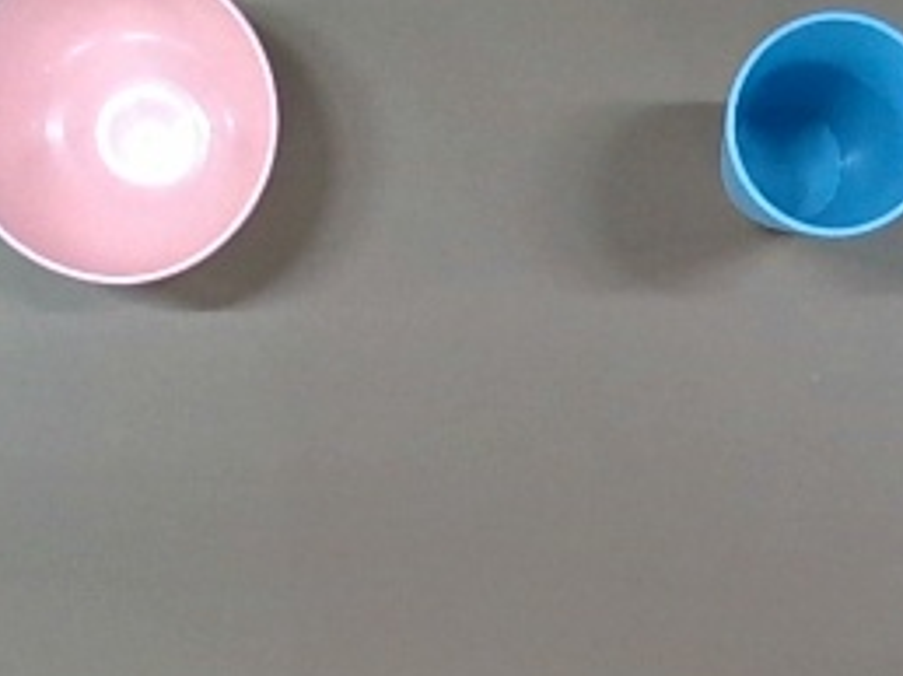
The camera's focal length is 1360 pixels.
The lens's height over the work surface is 620 mm.
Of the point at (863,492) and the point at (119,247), the point at (119,247) is higher.
